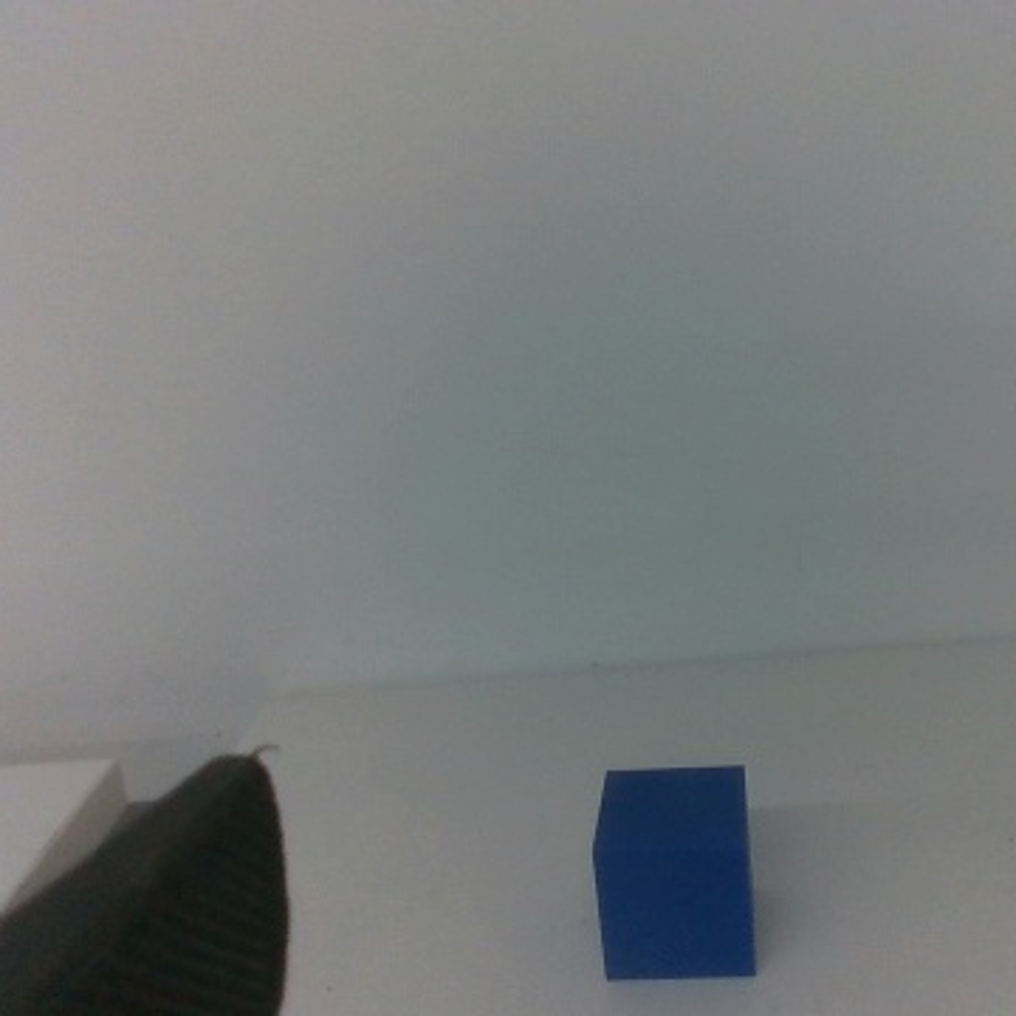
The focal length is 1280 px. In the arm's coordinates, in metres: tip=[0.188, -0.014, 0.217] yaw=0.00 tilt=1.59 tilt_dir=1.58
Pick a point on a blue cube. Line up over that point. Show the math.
Blue cube: at (673, 873)
Where the gripper would land: below the image
Error right in the image ≈ 0.001 m
Error up in the image ≈ 0.248 m
Image right, in the arm's axes = (cos(yaw), sin(yaw)) = (cos(0.00), sin(0.00)) = (1.000, 0.000)
Image up, in the arm's axes = (-sin(yaw), cos(yaw)) = (0.000, 1.000)
Move = error right × image right + error up × image up = 0.001 × (1.000, 0.000) + 0.248 × (0.000, 1.000) = (0.001, 0.248) m
New position = tip + move = (0.188, -0.014) + (0.001, 0.248) = (0.189, 0.234) m
Distance to move = √(0.001² + 0.248²) = 0.248 m
Lined up already (within 0.02 m)? 0.248 ≥ 0.02, so no
